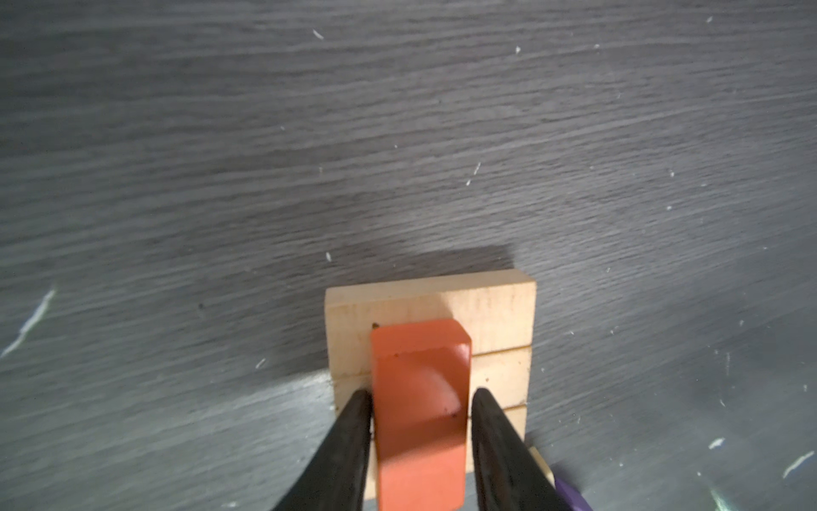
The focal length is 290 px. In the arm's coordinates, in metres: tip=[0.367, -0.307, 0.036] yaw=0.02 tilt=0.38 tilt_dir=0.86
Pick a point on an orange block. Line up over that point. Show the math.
Orange block: pixel (420, 420)
Going straight down, the gripper lands at: (414, 410)
Offset right in the picture ≈ -0.002 m
Offset up in the picture ≈ 0.006 m (measured in the arm's xy plane; from this camera angle, the point appears below the landing spot)
Picture right, in the arm's axes = (cos(yaw), sin(yaw)) = (cos(0.02), sin(0.02)) = (1.000, 0.020)
Picture up, in the arm's axes = (-sin(yaw), cos(yaw)) = (-0.020, 1.000)
Move = offset right × picture right + offset up × picture up = -0.002 × (1.000, 0.020) + 0.006 × (-0.020, 1.000) = (-0.002, 0.006) m
Goal = tip + move = (0.367, -0.307) + (-0.002, 0.006) = (0.365, -0.301) m
Length of the move = √((-0.002)² + 0.006²) = 0.006 m
Lined up to begin with (within 0.02 m)? 0.006 < 0.02, so yes
